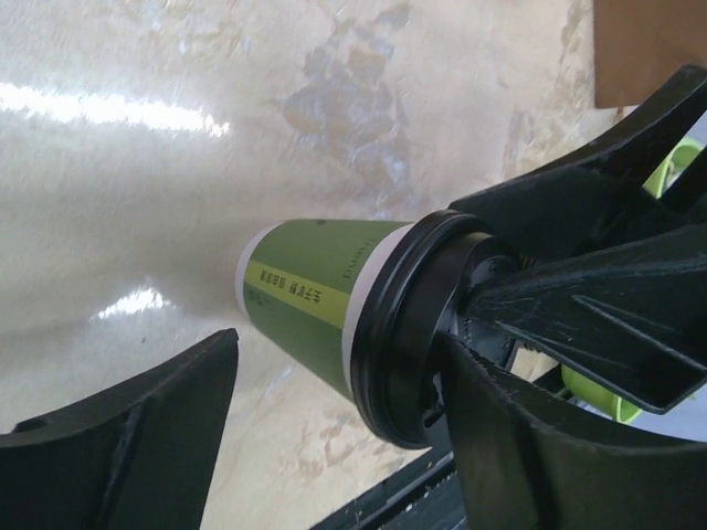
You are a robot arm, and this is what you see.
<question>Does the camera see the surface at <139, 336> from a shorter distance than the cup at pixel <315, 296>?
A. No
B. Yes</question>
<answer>A</answer>
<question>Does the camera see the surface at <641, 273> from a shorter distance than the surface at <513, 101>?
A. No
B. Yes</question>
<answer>B</answer>
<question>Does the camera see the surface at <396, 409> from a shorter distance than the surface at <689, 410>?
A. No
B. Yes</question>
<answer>B</answer>
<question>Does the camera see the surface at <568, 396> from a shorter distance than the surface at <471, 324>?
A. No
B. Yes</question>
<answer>A</answer>
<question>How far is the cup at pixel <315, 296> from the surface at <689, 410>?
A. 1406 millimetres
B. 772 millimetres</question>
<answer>B</answer>
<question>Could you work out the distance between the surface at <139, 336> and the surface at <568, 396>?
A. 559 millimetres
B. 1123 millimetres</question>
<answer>A</answer>
